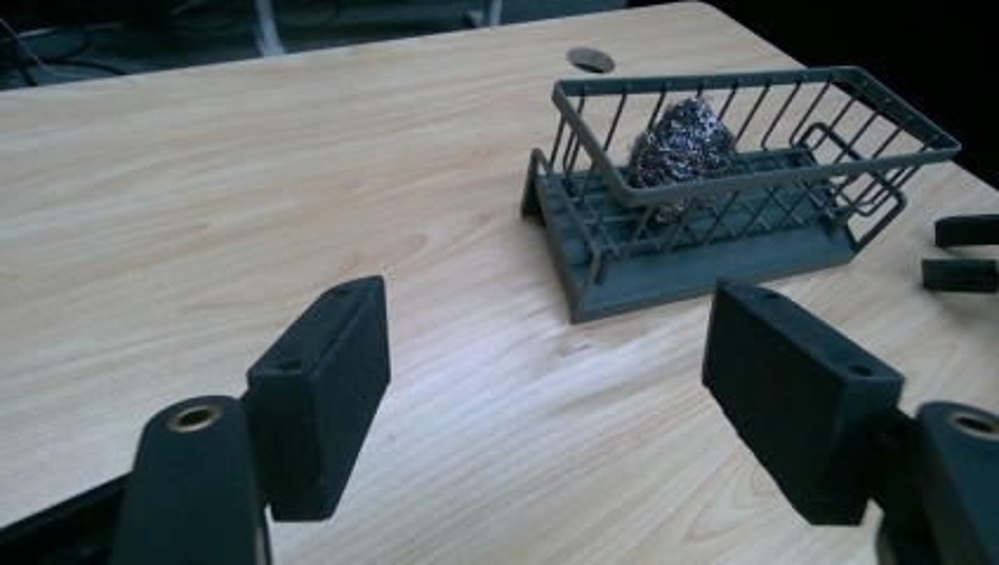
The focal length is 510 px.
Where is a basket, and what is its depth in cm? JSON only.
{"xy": [778, 217], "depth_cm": 35.2}
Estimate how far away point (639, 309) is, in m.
0.317
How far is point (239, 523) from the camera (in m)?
0.048
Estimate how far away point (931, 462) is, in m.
0.057
